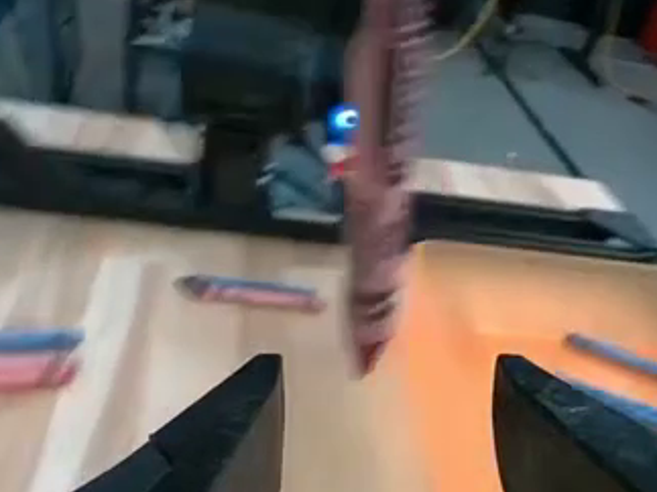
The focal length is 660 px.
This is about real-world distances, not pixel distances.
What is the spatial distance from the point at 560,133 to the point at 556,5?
153.7cm

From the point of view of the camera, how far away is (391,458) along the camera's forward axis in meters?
0.360

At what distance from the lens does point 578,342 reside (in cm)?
47.1

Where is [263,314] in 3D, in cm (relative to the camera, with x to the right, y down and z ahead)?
(-4.3, 4.6, 44.4)

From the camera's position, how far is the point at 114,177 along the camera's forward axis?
533 mm

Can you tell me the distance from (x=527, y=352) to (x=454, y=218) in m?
0.163

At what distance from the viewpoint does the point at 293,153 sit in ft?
1.888

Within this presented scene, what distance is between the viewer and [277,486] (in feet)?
0.317

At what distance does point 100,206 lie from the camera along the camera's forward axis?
490 mm

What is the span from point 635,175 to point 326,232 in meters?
2.900

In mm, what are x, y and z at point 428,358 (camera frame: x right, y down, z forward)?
(66, 75, 435)

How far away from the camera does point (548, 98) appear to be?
3.761m

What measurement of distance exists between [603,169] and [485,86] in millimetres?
956

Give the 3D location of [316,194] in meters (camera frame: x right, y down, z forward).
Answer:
(-0.010, -0.041, 0.541)

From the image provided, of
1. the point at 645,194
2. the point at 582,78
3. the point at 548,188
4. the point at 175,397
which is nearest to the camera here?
the point at 175,397

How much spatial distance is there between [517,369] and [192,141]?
56.8cm

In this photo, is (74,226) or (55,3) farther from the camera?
(55,3)

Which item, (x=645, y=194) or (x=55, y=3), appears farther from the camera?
(x=645, y=194)

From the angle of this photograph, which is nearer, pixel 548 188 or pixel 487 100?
pixel 548 188

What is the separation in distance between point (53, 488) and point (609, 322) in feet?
1.255

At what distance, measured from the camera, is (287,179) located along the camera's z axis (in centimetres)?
54.6

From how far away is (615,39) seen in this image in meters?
4.701

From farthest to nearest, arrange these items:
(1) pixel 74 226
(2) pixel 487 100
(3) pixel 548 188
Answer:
1. (2) pixel 487 100
2. (3) pixel 548 188
3. (1) pixel 74 226
